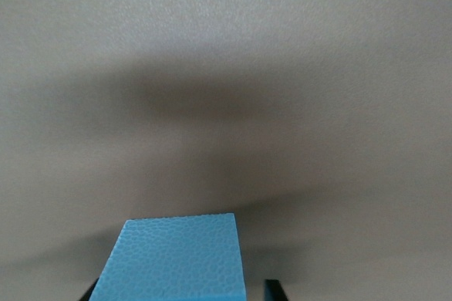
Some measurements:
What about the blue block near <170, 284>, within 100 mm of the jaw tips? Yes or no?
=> yes
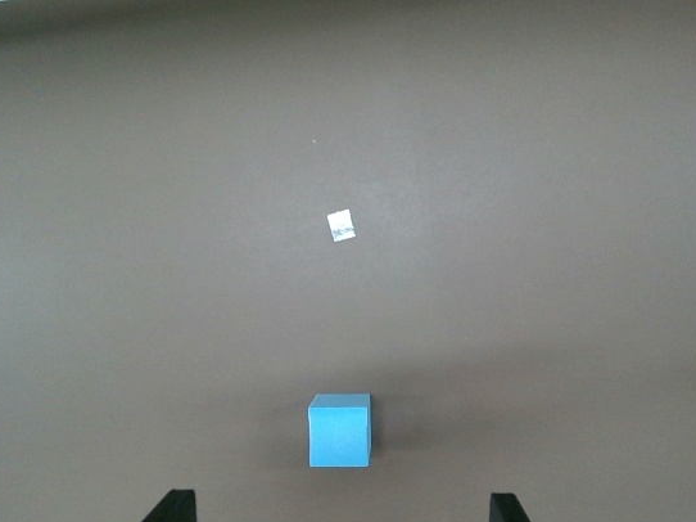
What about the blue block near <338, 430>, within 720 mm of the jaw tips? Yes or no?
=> yes
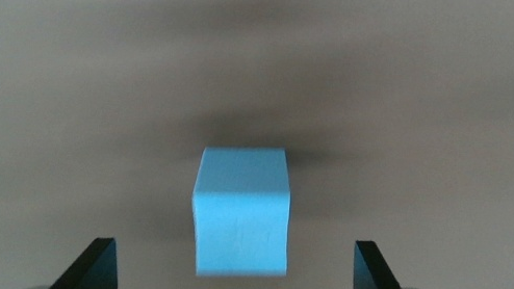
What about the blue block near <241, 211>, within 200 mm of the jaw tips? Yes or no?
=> yes
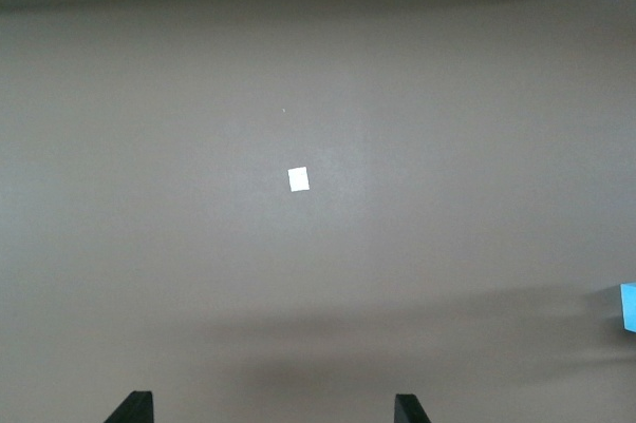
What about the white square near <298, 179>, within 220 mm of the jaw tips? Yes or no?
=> no
